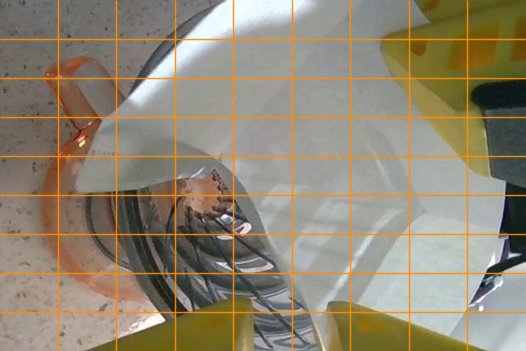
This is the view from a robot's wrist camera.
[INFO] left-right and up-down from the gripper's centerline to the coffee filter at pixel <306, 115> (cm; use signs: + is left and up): -0.5, 2.3
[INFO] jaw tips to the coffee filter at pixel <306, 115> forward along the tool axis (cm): 6.1
